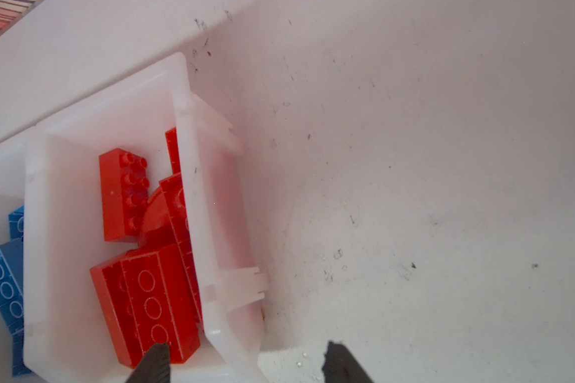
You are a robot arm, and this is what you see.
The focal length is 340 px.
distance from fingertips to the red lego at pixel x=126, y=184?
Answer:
~18.4cm.
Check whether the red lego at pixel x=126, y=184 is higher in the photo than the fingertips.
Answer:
Yes.
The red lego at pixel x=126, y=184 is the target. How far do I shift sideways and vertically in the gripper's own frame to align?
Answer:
8.4cm left; 3.4cm down.
